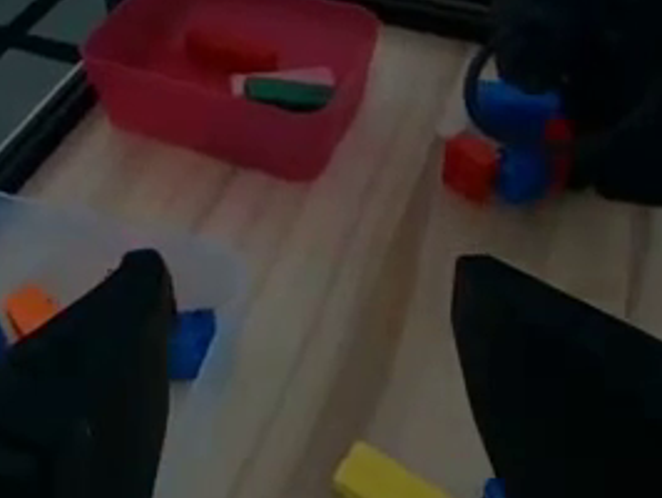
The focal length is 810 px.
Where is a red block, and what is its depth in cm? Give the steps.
Location: (471, 163)
Opposite edges: (470, 135), (470, 197)
Apparent size = 197 - 135 = 62 px
True size ≈ 4.0 cm
Distance = focal length · true size / apparent size = 810 · 4.0 / 62 = 52.3 cm
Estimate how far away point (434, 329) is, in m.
0.454
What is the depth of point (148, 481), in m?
0.089
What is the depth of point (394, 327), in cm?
45.7
